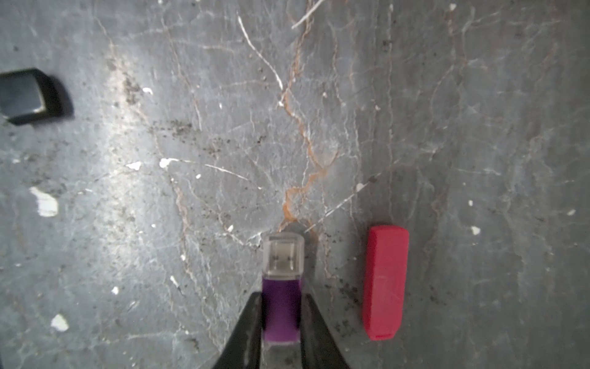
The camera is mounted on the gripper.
[request] Let me know the length of the red cap.
[reply] About 6.0 cm
[request] Do you know how wide the red cap is?
[reply] About 2.0 cm
[request] Report the depth value at the purple usb drive.
[reply] About 8.6 cm
